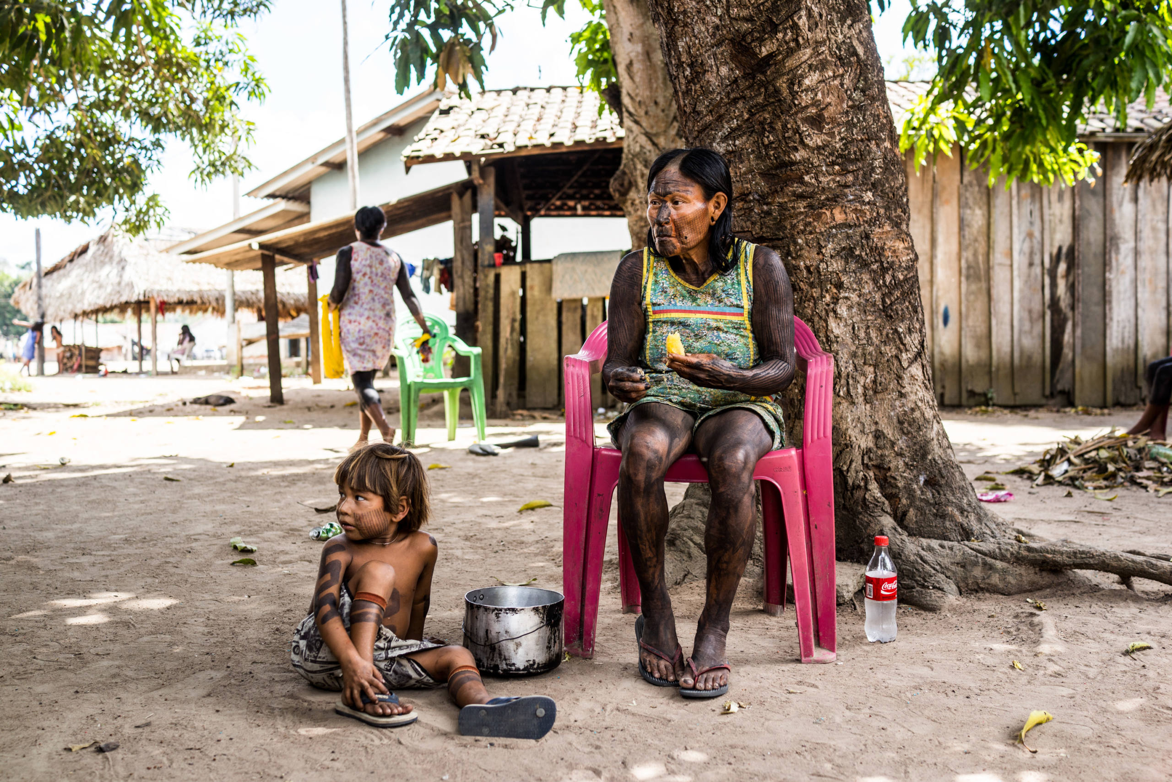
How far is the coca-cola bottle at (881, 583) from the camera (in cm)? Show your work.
Edges: (881, 535), (881, 642)
Actual size ≈ 32.4 cm
Size in the image = 642 − 535 = 107 px
Focal length ≈ 850 px
Distance from the camera = focal length × actual size ÷ size in the image = 850 × 32.4 ÷ 107 = 257.4 cm
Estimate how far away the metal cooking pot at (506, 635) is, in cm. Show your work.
Edges: (462, 628), (563, 628)
Actual size ≈ 27.0 cm
Size in the image = 563 − 462 = 101 px
Distance from the camera = focal length × actual size ÷ size in the image = 850 × 27.0 ÷ 101 = 227.2 cm
